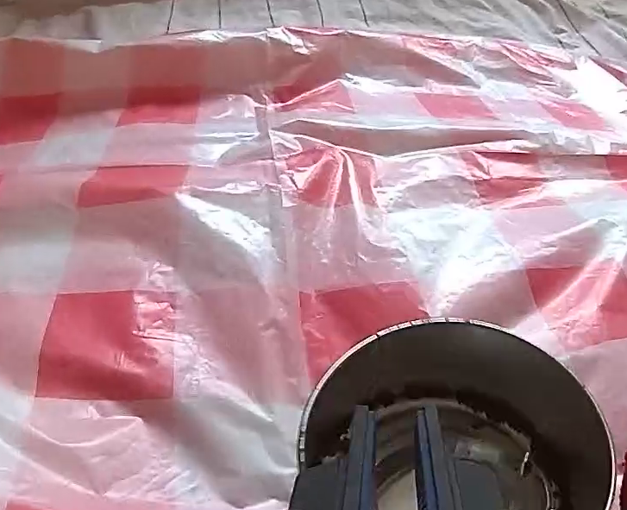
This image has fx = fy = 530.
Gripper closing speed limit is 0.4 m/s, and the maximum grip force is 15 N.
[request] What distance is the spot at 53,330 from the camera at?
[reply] 20.3 centimetres
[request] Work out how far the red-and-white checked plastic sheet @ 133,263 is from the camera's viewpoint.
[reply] 23.5 centimetres
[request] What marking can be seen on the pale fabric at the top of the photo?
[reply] It has thin dark stripes.
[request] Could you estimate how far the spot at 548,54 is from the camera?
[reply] 48.9 centimetres
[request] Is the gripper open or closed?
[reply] The gripper is open, with a gap between its two fingers.
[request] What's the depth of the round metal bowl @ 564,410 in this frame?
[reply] 16.1 centimetres
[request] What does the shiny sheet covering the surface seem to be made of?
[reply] It seems to be made of thin plastic.
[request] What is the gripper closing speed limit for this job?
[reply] The gripper closing speed limit is 0.4 m/s.
